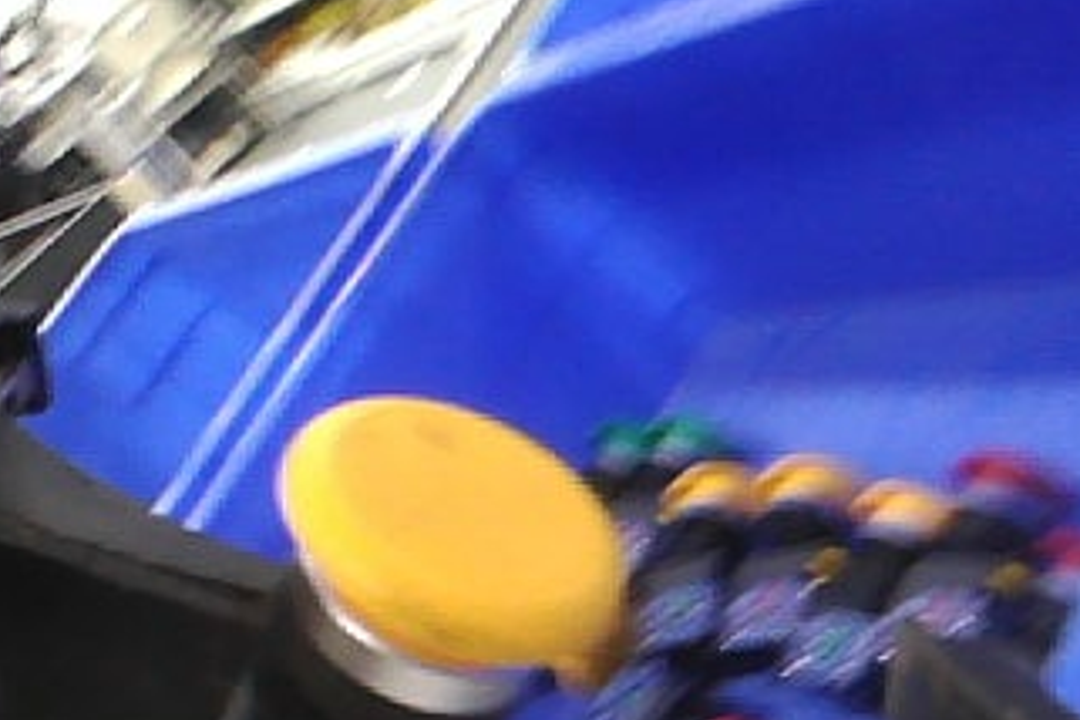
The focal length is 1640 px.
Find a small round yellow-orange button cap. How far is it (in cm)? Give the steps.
Location: (439, 523)
Edges: (285, 513), (619, 556)
Span in the image = sqrt((619 - 285)^2 + (556 - 513)^2) = 337 px
Actual span ≈ 3.3 cm
Depth = focal length * actual span / span in the image = 1640 * 3.3 / 337 = 16.1 cm
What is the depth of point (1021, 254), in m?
0.608
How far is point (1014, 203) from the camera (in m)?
0.602
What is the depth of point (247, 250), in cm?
105.1
